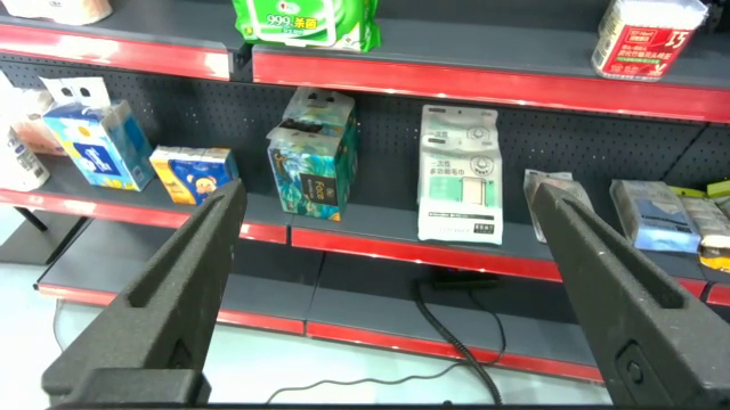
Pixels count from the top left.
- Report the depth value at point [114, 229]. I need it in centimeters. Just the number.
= 129.7
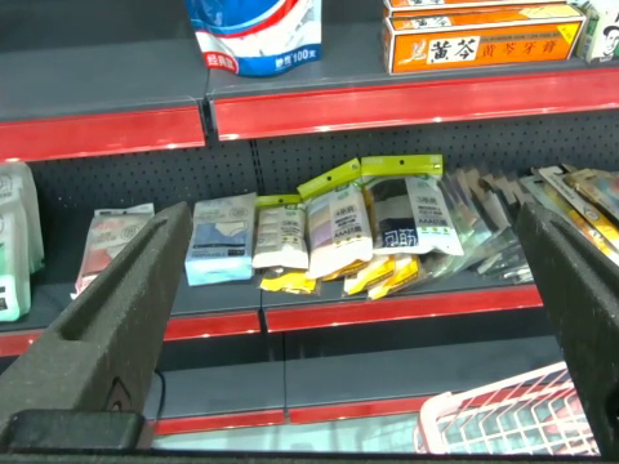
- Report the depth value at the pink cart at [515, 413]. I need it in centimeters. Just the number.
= 92.4
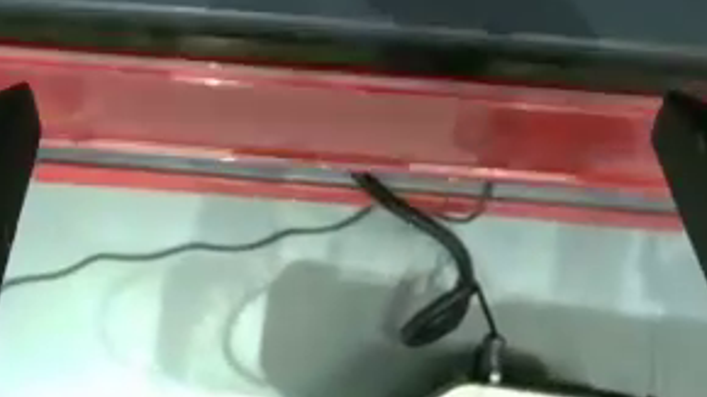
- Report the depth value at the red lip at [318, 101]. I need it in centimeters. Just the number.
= 17.7
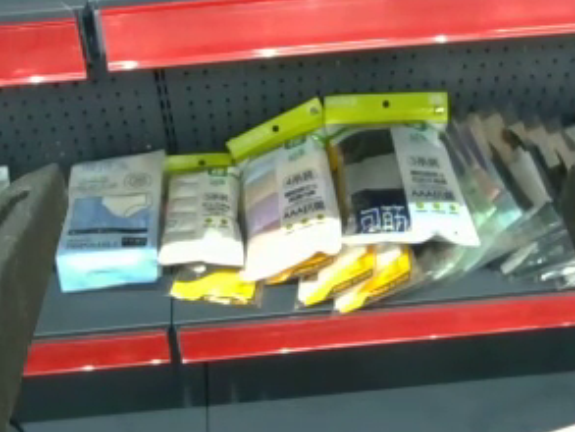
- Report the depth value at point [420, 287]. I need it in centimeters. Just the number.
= 71.5
